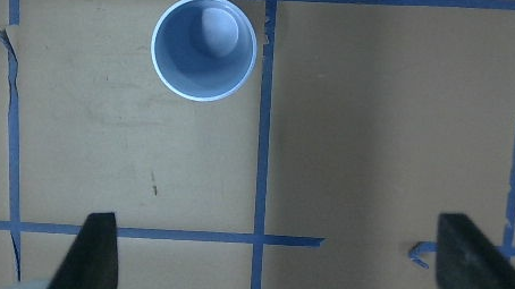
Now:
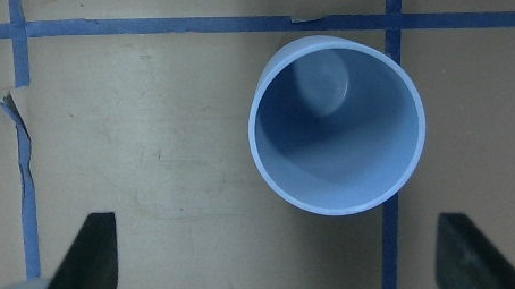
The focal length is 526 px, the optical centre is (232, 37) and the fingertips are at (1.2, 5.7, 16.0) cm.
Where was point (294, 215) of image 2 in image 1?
[198, 126]
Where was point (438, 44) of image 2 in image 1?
[301, 12]
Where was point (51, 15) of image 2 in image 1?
out of view
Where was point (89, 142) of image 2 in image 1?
[58, 66]
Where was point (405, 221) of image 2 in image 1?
[275, 133]
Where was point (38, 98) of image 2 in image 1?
[24, 33]
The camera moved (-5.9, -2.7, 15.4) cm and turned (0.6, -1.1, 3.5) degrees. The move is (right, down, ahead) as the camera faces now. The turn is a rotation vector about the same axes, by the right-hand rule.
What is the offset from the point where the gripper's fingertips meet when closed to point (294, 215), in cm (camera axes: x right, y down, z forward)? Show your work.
Match in image 1: (198, 126)
Lens distortion: small
Corrected for the turn = (198, 126) rotated by (-0.6, 1.1, -3.5) degrees = (214, 133)
Disparity in y = 133 − 215 = -82 px
Pixels from centre = 133 − 37 = 96 px
Depth = (focal length × move down − pixels from centre × move ahead) / disparity = (526 × (-2.7) − 96 × 15.4) / (-82) = (-1420.2 − 1478.4) / (-82) = -2898.6 / (-82) = 35.3 cm
Right of the camera = (x − centre x) × depth / focal length = (294 − 232) × 35.3 / 526 = 4.2 cm
Down from the camera = (y − centre y) × depth / focal length = (215 − 37) × 35.3 / 526 = 11.9 cm
From the fingertips = (right, down, depth) − fingertips = (4.2, 11.9, 35.3) − (1.2, 5.7, 16.0) = (3.0, 6.2, 19.3) cm
Is that point where the fingertips would close? no
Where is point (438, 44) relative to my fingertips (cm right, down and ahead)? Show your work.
Match in image 1: (301, 12)
Lens distortion: small
Corrected for the turn = (301, 12) rotated by (-0.6, 1.1, -3.5) degrees = (310, 13)
Disparity in x = 310 − 438 = -128 px
Pixels from centre = 310 − 232 = 78 px
Depth = (focal length × move right − pixels from centre × move ahead) / disparity = (526 × (-5.9) − 78 × 15.4) / (-128) = (-3103.4 − 1201.2) / (-128) = -4304.6 / (-128) = 33.6 cm
Right of the camera = (x − centre x) × depth / focal length = (438 − 232) × 33.6 / 526 = 13.2 cm
Down from the camera = (y − centre y) × depth / focal length = (44 − 37) × 33.6 / 526 = 0.4 cm
From the fingertips = (right, down, depth) − fingertips = (13.2, 0.4, 33.6) − (1.2, 5.7, 16.0) = (12.0, -5.3, 17.6) cm
Is that point where the fingertips would close? no
